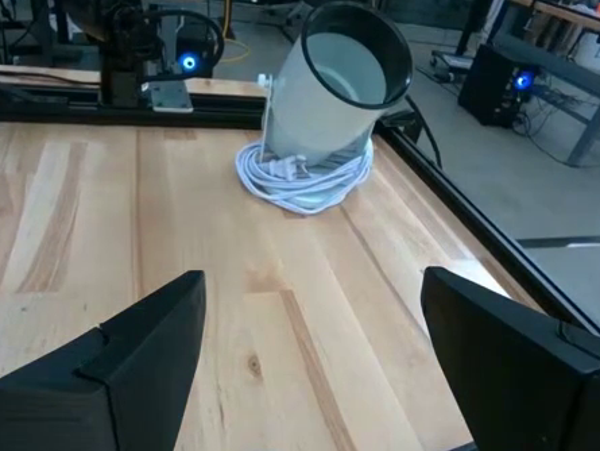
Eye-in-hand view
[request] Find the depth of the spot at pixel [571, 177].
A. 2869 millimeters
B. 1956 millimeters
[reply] A.
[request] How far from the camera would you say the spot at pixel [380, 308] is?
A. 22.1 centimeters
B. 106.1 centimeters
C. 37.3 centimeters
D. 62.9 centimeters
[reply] C.
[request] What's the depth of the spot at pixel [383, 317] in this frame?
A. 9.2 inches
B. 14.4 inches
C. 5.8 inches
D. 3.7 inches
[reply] B.
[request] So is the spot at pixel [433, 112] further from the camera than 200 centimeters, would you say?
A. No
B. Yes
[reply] B.
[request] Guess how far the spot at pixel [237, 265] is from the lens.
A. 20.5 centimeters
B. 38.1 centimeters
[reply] B.
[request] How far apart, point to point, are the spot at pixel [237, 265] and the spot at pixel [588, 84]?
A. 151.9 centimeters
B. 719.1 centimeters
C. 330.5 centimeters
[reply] C.
